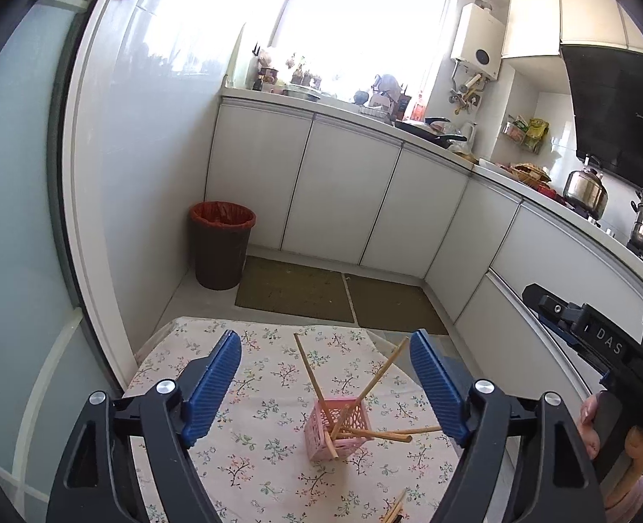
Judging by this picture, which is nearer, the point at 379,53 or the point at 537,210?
the point at 537,210

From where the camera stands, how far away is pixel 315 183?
1.103 m

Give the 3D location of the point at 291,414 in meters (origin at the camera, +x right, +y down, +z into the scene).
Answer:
(-0.054, 0.268, 0.402)

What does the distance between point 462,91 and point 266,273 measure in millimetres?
1674

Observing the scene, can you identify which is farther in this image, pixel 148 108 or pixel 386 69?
pixel 386 69

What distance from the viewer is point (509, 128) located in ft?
3.674

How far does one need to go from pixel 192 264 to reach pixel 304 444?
97.4 centimetres

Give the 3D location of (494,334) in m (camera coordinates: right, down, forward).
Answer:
(0.669, 0.280, 0.831)

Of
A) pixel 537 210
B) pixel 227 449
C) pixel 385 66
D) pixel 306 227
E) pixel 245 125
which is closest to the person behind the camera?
pixel 227 449

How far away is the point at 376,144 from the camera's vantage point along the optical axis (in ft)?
3.369

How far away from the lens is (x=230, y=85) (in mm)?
856

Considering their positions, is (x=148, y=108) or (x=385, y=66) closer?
(x=148, y=108)

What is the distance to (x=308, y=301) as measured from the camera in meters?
1.117

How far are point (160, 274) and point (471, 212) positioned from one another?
1317mm

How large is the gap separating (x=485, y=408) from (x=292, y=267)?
1.255 meters

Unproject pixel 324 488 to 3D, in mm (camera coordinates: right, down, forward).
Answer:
(3, 347, 290)

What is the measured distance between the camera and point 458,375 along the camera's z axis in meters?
0.086

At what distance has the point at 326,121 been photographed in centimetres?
96.7

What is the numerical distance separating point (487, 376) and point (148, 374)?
1.087m

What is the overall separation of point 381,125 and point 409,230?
53.1 cm

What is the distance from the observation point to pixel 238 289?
1.056m

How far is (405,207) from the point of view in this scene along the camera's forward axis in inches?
46.74

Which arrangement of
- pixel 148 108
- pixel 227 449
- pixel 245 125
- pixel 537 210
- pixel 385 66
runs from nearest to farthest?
pixel 227 449 → pixel 148 108 → pixel 537 210 → pixel 245 125 → pixel 385 66
